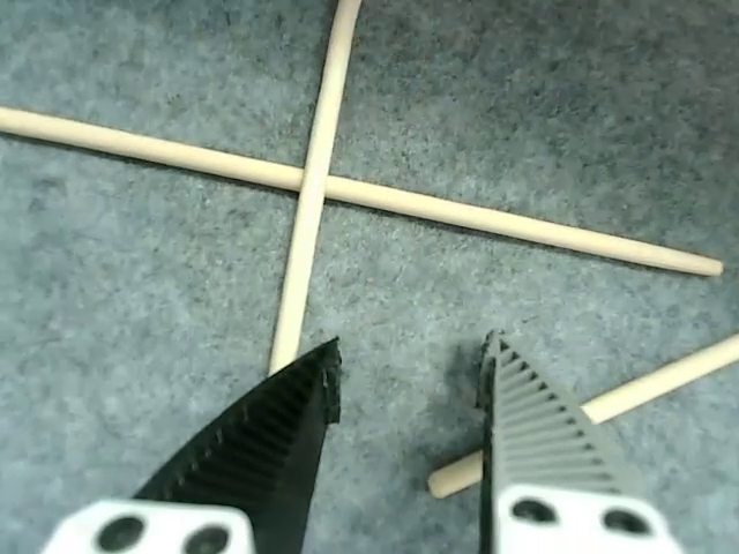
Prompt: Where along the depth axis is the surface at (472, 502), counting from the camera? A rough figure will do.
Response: roughly 117 mm

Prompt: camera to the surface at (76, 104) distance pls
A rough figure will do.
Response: roughly 123 mm

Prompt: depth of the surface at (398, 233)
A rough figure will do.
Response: roughly 128 mm

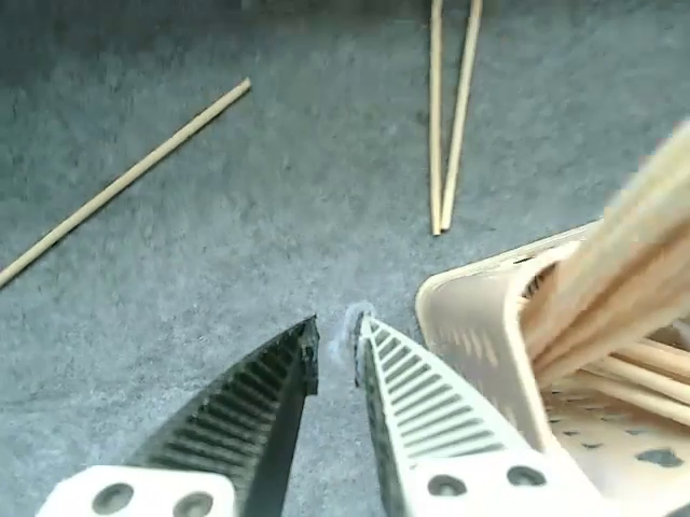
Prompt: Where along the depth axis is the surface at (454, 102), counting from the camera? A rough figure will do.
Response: roughly 287 mm

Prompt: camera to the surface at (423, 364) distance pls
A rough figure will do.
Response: roughly 114 mm

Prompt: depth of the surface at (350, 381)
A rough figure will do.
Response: roughly 278 mm

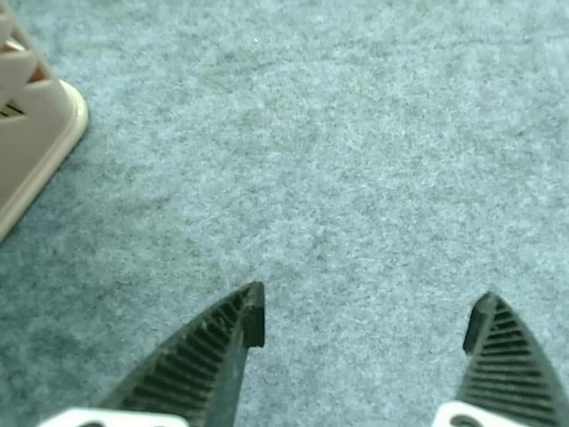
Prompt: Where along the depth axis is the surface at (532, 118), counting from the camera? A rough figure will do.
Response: roughly 200 mm

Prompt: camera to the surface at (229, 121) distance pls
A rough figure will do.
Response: roughly 183 mm

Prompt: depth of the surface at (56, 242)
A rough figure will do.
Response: roughly 160 mm

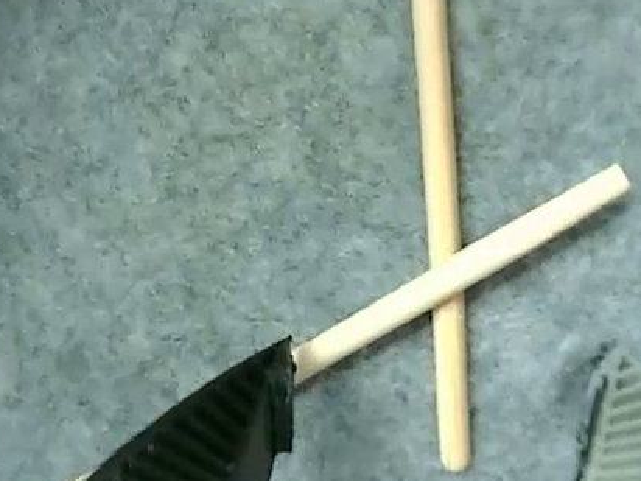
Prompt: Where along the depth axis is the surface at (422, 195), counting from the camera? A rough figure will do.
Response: roughly 130 mm

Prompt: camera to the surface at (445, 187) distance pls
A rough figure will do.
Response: roughly 125 mm

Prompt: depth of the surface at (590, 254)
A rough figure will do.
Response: roughly 125 mm

